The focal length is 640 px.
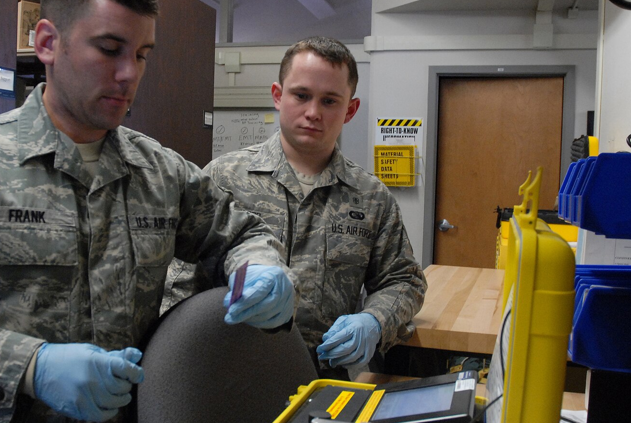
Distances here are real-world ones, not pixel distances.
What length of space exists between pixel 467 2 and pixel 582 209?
12.6ft

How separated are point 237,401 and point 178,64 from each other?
2.83 metres

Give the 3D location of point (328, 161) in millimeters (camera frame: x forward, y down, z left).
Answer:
(1654, -127, -31)

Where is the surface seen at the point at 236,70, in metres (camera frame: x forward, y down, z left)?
(4.85, -1.06, 0.61)

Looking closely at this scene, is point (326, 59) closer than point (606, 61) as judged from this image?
Yes

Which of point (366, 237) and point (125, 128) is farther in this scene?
point (366, 237)

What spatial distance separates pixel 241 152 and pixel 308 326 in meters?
0.49

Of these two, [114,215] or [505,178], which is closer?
[114,215]

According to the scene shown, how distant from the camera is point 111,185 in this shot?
1043 mm

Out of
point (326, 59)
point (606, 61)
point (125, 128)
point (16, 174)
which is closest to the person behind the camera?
point (16, 174)

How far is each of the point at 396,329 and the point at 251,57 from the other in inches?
147

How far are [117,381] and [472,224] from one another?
13.1 feet

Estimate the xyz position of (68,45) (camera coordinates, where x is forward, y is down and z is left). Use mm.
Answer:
(981, -261, 387)

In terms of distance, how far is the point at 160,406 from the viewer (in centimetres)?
73

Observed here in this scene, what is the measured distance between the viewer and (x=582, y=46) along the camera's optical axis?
432 cm

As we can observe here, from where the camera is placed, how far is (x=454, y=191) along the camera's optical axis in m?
4.60

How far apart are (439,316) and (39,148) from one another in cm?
114

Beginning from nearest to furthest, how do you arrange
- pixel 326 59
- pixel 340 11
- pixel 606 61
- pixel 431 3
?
pixel 326 59 → pixel 606 61 → pixel 431 3 → pixel 340 11

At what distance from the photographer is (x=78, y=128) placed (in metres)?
1.04

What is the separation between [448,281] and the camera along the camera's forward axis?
2439 millimetres

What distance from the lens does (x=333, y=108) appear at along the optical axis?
5.16 feet

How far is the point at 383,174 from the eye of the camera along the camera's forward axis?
4.46m

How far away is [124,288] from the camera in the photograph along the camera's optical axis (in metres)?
1.01
